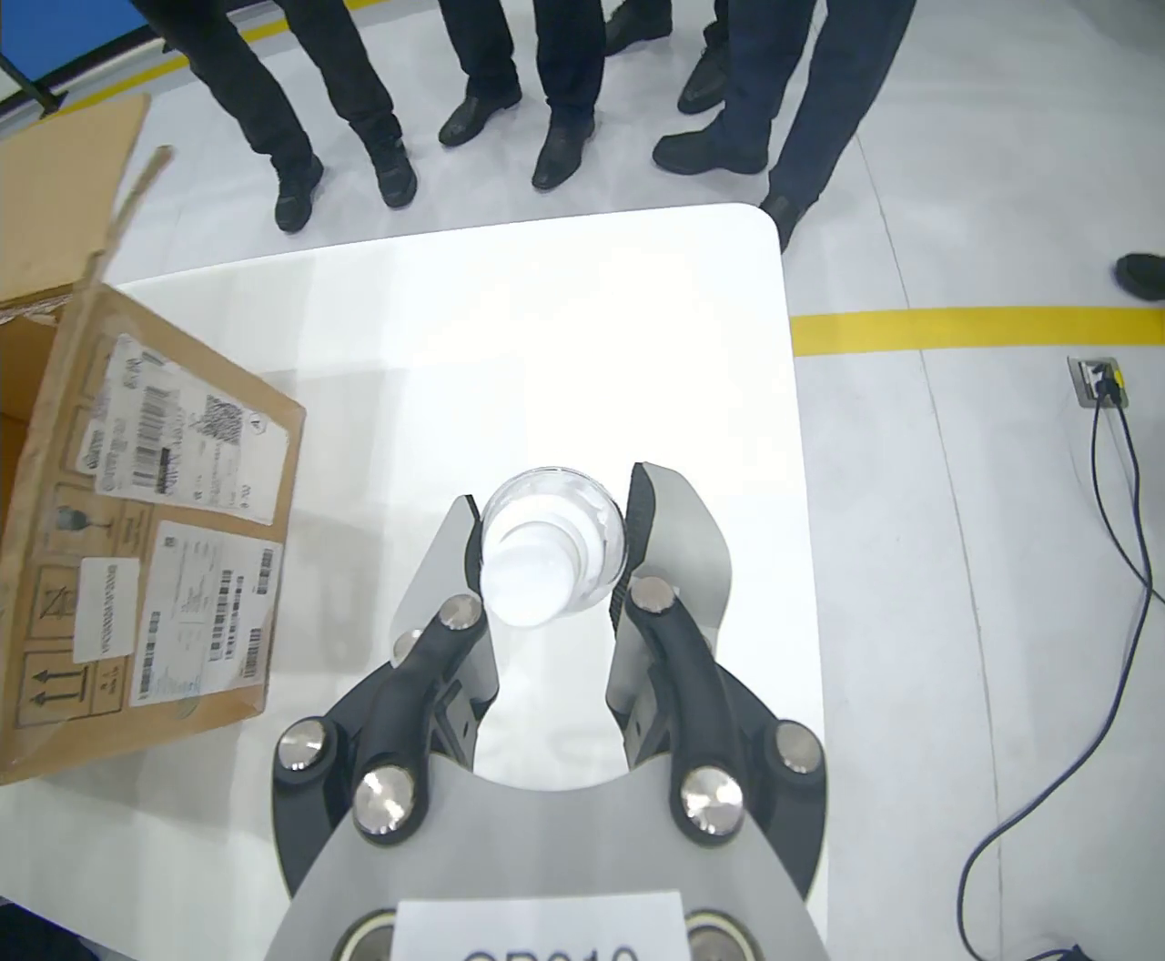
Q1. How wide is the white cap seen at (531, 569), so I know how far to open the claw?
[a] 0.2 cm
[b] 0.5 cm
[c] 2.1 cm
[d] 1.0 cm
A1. c

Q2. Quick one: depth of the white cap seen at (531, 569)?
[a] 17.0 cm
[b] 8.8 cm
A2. b

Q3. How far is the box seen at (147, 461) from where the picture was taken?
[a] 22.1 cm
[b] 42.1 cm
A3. a

